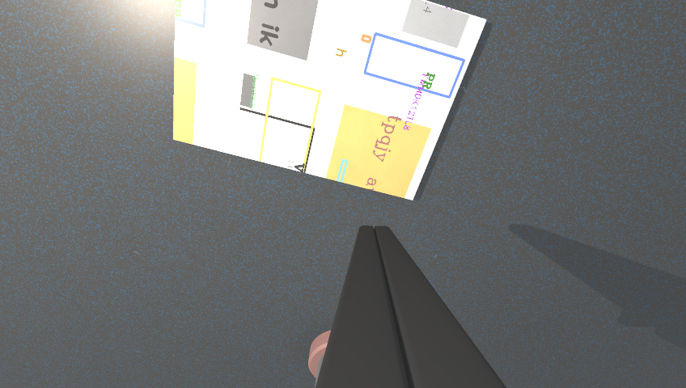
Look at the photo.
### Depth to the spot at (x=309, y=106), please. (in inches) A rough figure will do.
10 in

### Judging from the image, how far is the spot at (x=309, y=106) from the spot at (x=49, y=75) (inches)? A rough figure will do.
9 in

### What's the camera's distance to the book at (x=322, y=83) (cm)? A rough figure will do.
23 cm

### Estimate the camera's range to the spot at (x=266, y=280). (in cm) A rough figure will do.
33 cm

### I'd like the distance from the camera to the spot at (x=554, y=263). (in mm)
313 mm

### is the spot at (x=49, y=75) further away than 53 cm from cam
no

